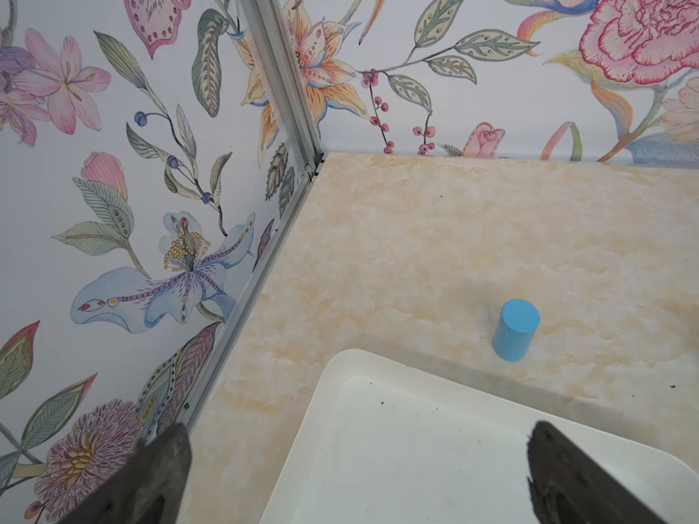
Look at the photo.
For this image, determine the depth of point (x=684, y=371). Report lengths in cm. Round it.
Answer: Around 28 centimeters.
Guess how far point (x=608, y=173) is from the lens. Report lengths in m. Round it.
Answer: 0.42 meters.
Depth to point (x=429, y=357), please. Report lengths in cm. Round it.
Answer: 33 centimeters from the camera.
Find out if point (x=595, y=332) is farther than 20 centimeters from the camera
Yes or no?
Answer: Yes
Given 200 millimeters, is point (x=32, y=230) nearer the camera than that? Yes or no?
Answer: No
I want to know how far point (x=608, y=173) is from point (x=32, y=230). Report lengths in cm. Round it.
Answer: They're about 58 centimeters apart.
